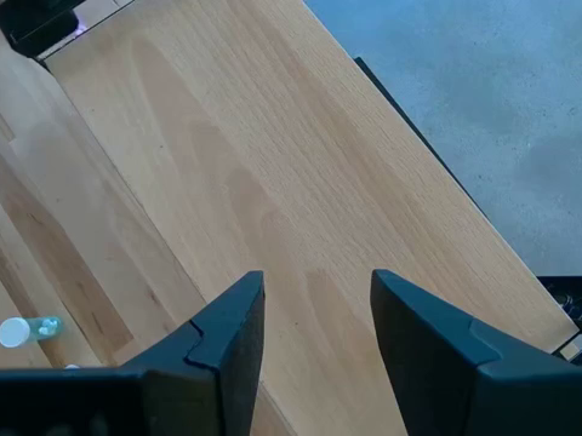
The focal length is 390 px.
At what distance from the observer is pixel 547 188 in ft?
4.216

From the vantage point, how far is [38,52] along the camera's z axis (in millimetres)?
306

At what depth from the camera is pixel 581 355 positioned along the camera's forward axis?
0.782ft

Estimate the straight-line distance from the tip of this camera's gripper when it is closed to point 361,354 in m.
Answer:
0.179

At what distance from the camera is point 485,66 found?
136.5 cm

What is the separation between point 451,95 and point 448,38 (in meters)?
0.218

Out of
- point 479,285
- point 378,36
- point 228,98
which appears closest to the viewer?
point 479,285

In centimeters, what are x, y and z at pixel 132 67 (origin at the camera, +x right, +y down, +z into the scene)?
(-12.3, -11.7, 30.3)

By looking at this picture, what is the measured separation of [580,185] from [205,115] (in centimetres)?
141.1

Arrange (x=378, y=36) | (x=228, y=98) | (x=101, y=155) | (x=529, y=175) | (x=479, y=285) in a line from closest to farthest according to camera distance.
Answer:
(x=479, y=285), (x=228, y=98), (x=101, y=155), (x=529, y=175), (x=378, y=36)

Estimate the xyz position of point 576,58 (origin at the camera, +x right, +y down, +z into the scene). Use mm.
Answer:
(987, -552, 1362)

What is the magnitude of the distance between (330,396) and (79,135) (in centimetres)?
39.8

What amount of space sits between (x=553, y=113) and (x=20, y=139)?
1.511m

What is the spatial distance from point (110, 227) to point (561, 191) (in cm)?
137.8

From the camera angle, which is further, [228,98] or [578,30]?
[578,30]

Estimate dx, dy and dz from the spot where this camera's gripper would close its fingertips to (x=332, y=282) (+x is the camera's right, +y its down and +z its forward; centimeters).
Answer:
(2.0, 2.6, 16.5)

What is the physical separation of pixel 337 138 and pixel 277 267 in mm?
104

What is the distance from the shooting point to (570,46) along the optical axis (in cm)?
137.0

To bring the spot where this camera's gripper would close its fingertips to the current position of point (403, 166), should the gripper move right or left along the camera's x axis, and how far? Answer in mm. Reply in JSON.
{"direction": "right", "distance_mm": 72}

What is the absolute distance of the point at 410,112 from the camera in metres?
1.353

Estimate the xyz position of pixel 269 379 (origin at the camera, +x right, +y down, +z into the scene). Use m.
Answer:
(-0.015, 0.111, 0.268)

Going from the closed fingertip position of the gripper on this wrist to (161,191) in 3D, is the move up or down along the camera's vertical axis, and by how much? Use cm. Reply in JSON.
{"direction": "up", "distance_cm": 3.8}

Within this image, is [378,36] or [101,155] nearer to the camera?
[101,155]

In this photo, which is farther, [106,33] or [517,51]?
[517,51]

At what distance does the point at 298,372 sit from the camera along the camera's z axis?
268mm

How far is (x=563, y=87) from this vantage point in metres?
1.345

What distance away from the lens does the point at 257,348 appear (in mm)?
92
